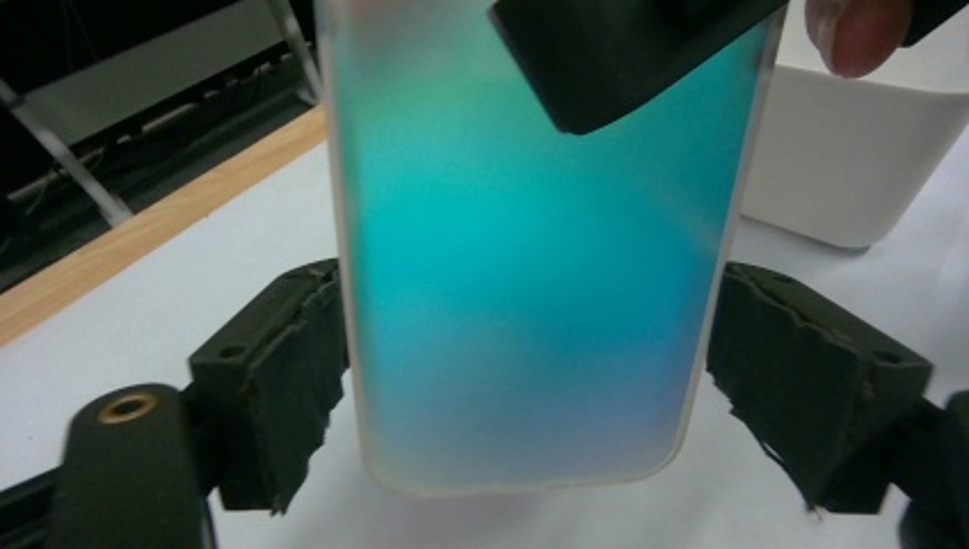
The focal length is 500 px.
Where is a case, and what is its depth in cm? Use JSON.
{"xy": [526, 284], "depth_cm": 7.8}
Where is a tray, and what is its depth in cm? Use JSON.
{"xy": [844, 147], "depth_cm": 21.9}
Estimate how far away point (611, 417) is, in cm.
8.9
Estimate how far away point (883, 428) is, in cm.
6.8
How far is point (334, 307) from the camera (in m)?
0.087
